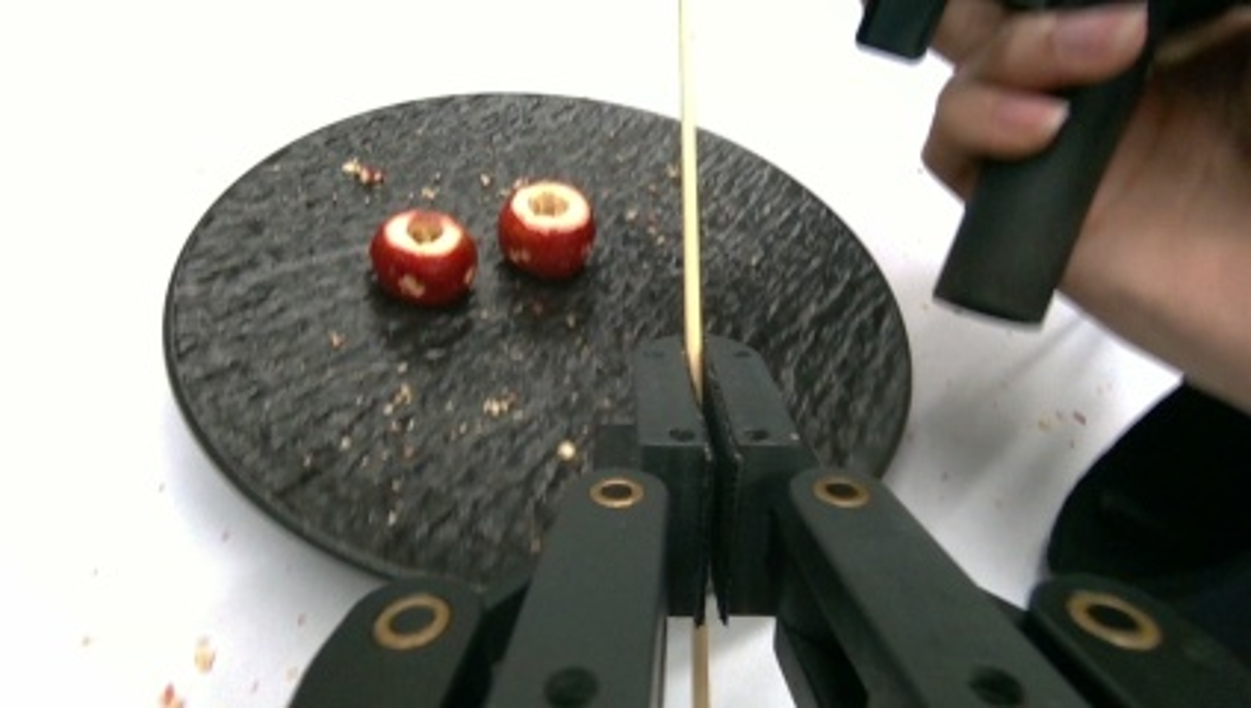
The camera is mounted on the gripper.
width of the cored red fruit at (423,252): 2.8 cm
